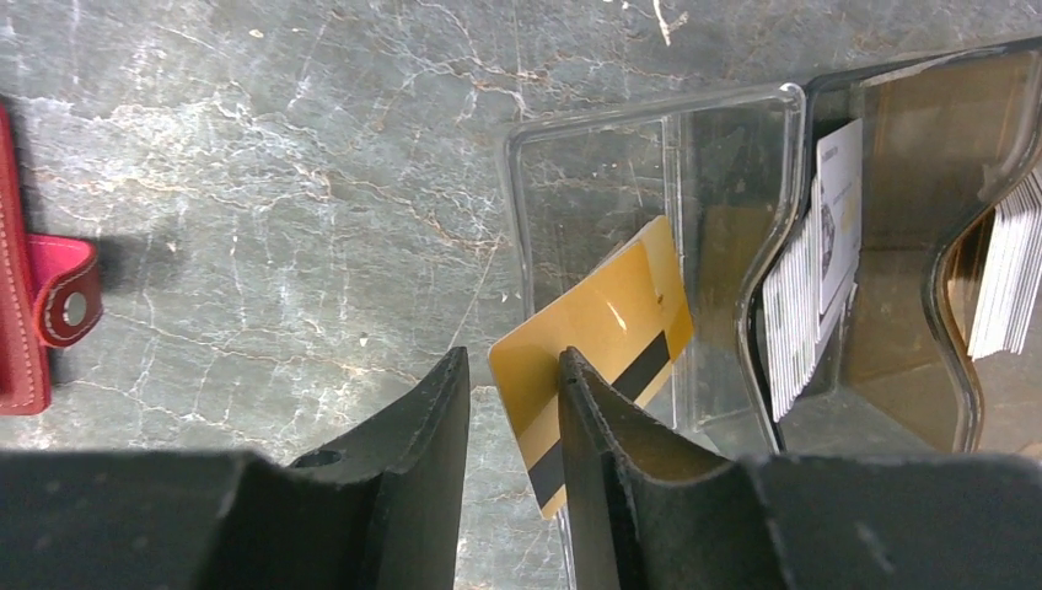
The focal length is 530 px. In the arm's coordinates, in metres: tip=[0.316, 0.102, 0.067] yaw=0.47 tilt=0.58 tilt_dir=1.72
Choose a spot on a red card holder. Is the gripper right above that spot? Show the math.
Red card holder: pixel (48, 285)
Spot straight below the gripper: (512, 356)
Gap right in the image ≈ -0.122 m
Gap up in the image ≈ 0.021 m
Image right, in the arm's axes = (cos(yaw), sin(yaw)) = (cos(0.47), sin(0.47)) = (0.892, 0.453)
Image up, in the arm's axes = (-sin(yaw), cos(yaw)) = (-0.453, 0.892)
Move = gap right * image right + gap up * image up = -0.122 * (0.892, 0.453) + 0.021 * (-0.453, 0.892) = (-0.118, -0.037) m
Target = tip + move = (0.316, 0.102) + (-0.118, -0.037) = (0.198, 0.065) m
Length of the move = sqrt((-0.118)^2 + (-0.037)^2) = 0.124 m
Lined up (within 0.02 m)? 0.124 >= 0.02, so no
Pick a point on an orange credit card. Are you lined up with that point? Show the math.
Orange credit card: pixel (619, 316)
Spot straight below the gripper: (512, 356)
Gap right in the image ≈ 0.042 m
Gap up in the image ≈ 0.000 m
Image right, in the arm's axes = (cos(yaw), sin(yaw)) = (cos(0.47), sin(0.47)) = (0.892, 0.453)
Image up, in the arm's axes = (-sin(yaw), cos(yaw)) = (-0.453, 0.892)
Move = gap right * image right + gap up * image up = 0.042 * (0.892, 0.453) + 0.000 * (-0.453, 0.892) = (0.037, 0.019) m
Target = tip + move = (0.316, 0.102) + (0.037, 0.019) = (0.353, 0.121) m
Length of the move = sqrt(0.037^2 + 0.019^2) = 0.042 m
Lined up (within 0.02 m)? 0.042 >= 0.02, so no
